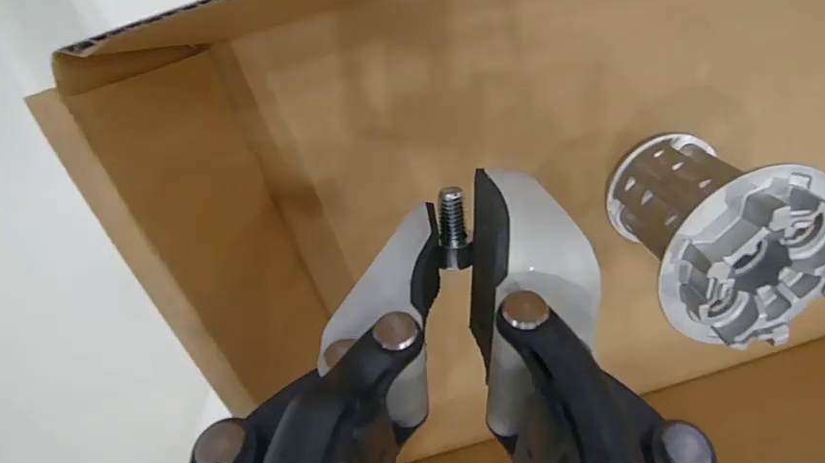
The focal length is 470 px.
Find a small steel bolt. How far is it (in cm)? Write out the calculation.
Location: (455, 230)
Edge pixels: (449, 187), (458, 270)
Size in pixels = √((458 - 449)² + (270 - 187)²) = 83 px
Real size ≈ 2.2 cm
Depth = focal length · real size / size in pixels = 470 · 2.2 / 83 = 12.5 cm
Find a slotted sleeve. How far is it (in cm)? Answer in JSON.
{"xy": [732, 252], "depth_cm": 11.6}
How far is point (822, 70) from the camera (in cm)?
17.0
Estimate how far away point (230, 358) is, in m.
0.119
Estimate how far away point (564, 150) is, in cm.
17.2
